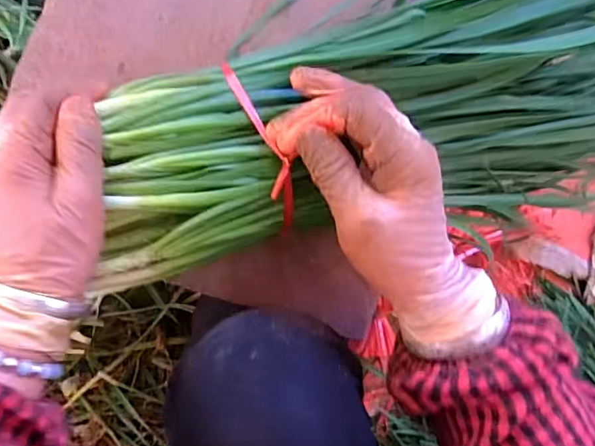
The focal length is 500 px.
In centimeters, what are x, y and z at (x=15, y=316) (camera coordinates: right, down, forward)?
(-14.6, 4.8, 24.6)

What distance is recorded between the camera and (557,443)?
27.4cm

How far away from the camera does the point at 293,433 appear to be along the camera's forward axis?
0.832 ft

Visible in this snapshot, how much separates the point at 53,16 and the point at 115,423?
0.442 metres

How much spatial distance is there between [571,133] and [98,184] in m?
0.342

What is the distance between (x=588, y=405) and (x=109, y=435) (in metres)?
0.493

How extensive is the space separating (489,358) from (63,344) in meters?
0.234

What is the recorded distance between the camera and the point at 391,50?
33.5 cm

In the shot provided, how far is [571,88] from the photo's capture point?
403 millimetres

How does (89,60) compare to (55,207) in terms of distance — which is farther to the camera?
(89,60)

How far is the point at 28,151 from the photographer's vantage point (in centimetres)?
26.0

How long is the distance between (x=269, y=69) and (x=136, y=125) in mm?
89

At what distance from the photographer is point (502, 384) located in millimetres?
260

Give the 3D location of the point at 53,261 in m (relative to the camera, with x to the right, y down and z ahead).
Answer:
(-0.132, 0.021, 0.259)

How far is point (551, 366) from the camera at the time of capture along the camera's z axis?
26.8 centimetres

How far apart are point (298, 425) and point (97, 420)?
1.283ft

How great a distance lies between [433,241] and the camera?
26.8cm

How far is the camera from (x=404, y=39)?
1.104 ft

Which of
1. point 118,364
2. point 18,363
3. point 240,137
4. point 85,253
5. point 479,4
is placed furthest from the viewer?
point 118,364

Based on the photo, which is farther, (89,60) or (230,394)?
(89,60)

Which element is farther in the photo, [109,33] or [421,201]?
[109,33]

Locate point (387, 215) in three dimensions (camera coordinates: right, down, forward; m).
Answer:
(0.045, -0.003, 0.257)

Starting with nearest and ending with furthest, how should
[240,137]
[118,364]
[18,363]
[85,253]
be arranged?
[18,363] < [85,253] < [240,137] < [118,364]
